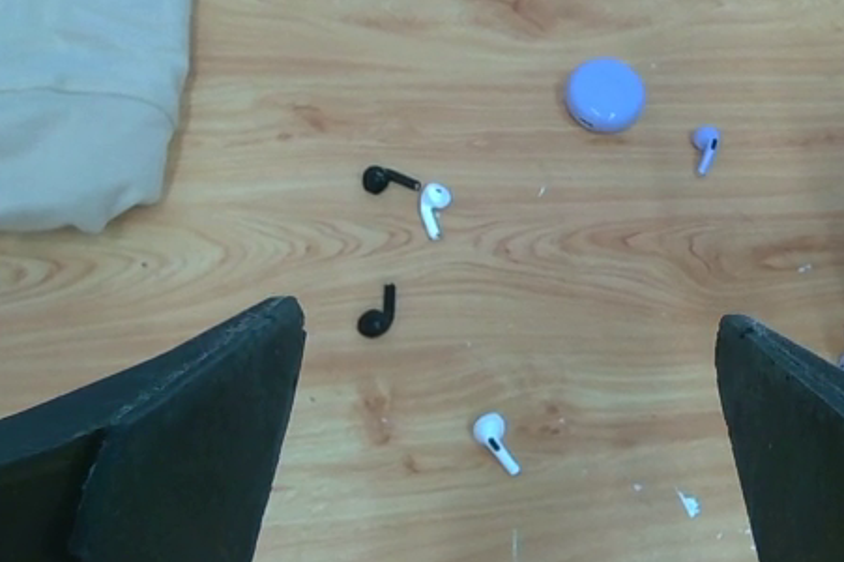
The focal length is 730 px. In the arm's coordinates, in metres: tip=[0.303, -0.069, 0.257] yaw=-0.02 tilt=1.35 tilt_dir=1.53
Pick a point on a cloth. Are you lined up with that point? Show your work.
Cloth: pixel (43, 17)
Where the gripper would land if lowered straight down: (449, 487)
Gap right in the picture ≈ -0.252 m
Gap up in the picture ≈ 0.241 m
Picture right, in the arm's axes = (cos(yaw), sin(yaw)) = (cos(-0.02), sin(-0.02)) = (1.000, -0.020)
Picture up, in the arm's axes = (-sin(yaw), cos(yaw)) = (0.020, 1.000)
Move = gap right × picture right + gap up × picture up = -0.252 × (1.000, -0.020) + 0.241 × (0.020, 1.000) = (-0.247, 0.246) m
Goal = tip + move = (0.303, -0.069) + (-0.247, 0.246) = (0.056, 0.177) m
Distance to move = √((-0.247)² + 0.246²) = 0.349 m
Lined up (within 0.02 m)? 0.349 ≥ 0.02, so no
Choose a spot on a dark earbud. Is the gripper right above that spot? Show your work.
Dark earbud: pixel (377, 319)
Where the gripper would land if lowered straight down: (449, 487)
Gap right in the picture ≈ -0.045 m
Gap up in the picture ≈ 0.083 m
Picture right, in the arm's axes = (cos(yaw), sin(yaw)) = (cos(-0.02), sin(-0.02)) = (1.000, -0.020)
Picture up, in the arm's axes = (-sin(yaw), cos(yaw)) = (0.020, 1.000)
Move = gap right × picture right + gap up × picture up = -0.045 × (1.000, -0.020) + 0.083 × (0.020, 1.000) = (-0.043, 0.084) m
Goal = tip + move = (0.303, -0.069) + (-0.043, 0.084) = (0.260, 0.015) m
Distance to move = √((-0.043)² + 0.084²) = 0.094 m
Lined up (within 0.02 m)? 0.094 ≥ 0.02, so no
